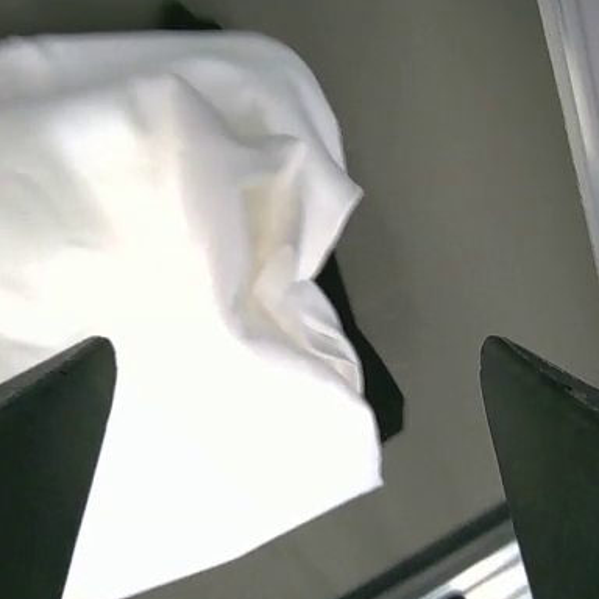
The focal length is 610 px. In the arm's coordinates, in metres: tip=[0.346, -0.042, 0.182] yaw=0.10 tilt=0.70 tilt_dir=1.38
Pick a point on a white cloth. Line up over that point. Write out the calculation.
White cloth: pixel (33, 197)
Where the gripper would land: (254, 288)
Offset right in the picture ≈ -0.068 m
Offset up in the picture ≈ 0.032 m
Picture right, in the arm's axes = (cos(yaw), sin(yaw)) = (cos(0.10), sin(0.10)) = (0.995, 0.100)
Picture up, in the arm's axes = (-sin(yaw), cos(yaw)) = (-0.100, 0.995)
Move = offset right · picture right + offset up · picture up = -0.068 · (0.995, 0.100) + 0.032 · (-0.100, 0.995) = (-0.071, 0.025) m
New position = tip + move = (0.346, -0.042) + (-0.071, 0.025) = (0.275, -0.017) m
Distance to move = √((-0.071)² + 0.025²) = 0.075 m
Already lined up (within 0.02 m)? 0.075 ≥ 0.02, so no
